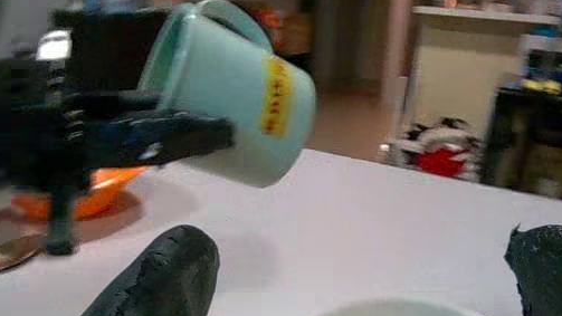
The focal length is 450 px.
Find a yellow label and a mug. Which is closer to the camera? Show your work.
Yellow label: pixel (277, 102), depth ~ 26.2 cm
Mug: pixel (212, 66), depth ~ 23.6 cm
Depths: 23.6 < 26.2
Closer: mug
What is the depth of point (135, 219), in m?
0.566
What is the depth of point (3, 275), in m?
0.454
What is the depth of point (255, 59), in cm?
25.5
